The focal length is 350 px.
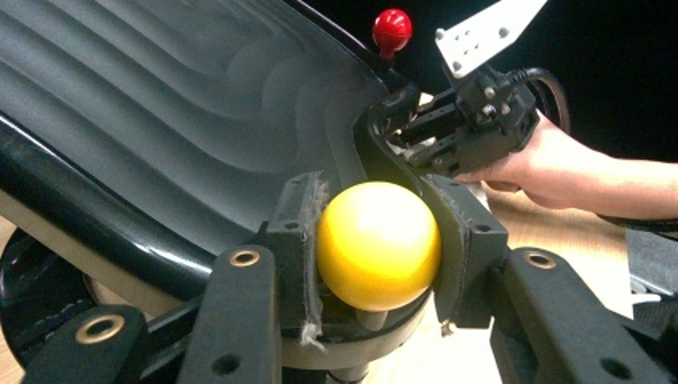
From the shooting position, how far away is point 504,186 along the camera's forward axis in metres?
0.301

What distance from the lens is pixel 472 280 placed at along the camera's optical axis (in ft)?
0.259

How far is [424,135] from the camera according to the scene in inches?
11.76

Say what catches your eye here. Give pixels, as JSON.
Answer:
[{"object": "shiny red ball", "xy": [392, 29]}, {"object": "large black tray", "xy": [160, 104]}]

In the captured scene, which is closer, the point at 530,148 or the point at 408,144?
the point at 530,148

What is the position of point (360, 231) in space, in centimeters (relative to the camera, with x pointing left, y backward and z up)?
(-0.5, -8.8, -1.0)

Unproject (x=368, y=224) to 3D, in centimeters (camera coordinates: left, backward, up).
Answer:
(-0.7, -8.9, -0.8)

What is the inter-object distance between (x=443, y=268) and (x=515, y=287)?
0.076 ft

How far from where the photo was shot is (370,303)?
88mm

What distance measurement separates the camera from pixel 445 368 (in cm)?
20.5

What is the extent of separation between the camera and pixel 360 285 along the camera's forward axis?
0.279 feet

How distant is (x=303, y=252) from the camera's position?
0.255 feet

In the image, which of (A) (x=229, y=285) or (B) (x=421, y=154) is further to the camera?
(B) (x=421, y=154)

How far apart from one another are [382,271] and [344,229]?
0.014 metres

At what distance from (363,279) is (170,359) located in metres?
0.044

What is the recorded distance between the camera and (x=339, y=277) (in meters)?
0.087

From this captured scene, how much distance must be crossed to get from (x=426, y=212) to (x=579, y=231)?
1.054ft

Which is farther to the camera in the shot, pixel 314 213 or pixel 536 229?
pixel 536 229
